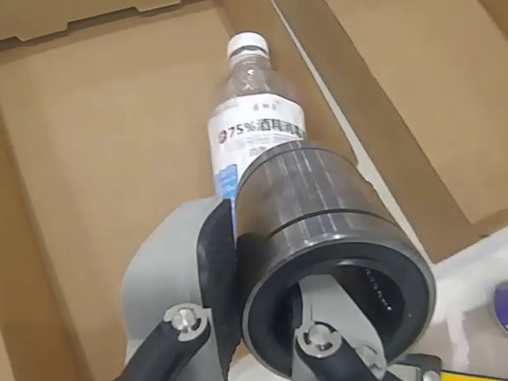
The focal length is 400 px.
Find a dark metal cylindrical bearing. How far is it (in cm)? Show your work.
Position in the image: (307, 214)
Endpoints: (239, 262), (416, 250)
Apparent size = √((416 − 239)² + (262 − 250)²) = 177 px
Actual size ≈ 4.9 cm
Distance = focal length × actual size / apparent size = 400 × 4.9 / 177 = 11.1 cm
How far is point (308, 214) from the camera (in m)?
0.112
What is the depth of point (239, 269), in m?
0.121
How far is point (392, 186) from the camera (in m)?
0.311
